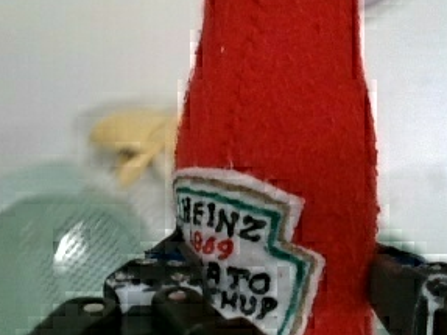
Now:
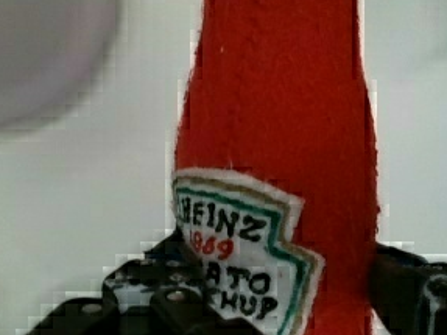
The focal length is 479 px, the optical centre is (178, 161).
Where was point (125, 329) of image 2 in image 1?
on the gripper
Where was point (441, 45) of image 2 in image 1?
[155, 168]
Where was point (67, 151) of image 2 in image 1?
out of view
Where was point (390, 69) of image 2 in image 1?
[101, 178]
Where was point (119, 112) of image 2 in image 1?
out of view
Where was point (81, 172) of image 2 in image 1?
out of view
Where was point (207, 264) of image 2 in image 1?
moved
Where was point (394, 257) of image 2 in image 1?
on the gripper
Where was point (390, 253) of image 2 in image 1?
on the gripper
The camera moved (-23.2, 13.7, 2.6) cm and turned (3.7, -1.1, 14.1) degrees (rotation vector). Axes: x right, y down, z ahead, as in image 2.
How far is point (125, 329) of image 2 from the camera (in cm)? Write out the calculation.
Match in image 1: it moves with the camera, so can't triangulate
Estimated depth ≈ 10.5 cm
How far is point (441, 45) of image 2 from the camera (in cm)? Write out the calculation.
Match in image 1: (155, 168)
Lens distortion: small
With the camera's turn undone = (155, 168) rotated by (-3.7, 1.1, -14.1) degrees = (170, 203)
Shift in x = 170 - 441 = -271 px
Pixels from centre = 170 - 178 = -8 px
Depth = (focal length * move right - pixels from centre * move ahead) / shift = (479 * (-23.2) - (-8) * 2.6) / (-271) = (-11112.8 - (-20.8)) / (-271) = -11092 / (-271) = 40.9 cm
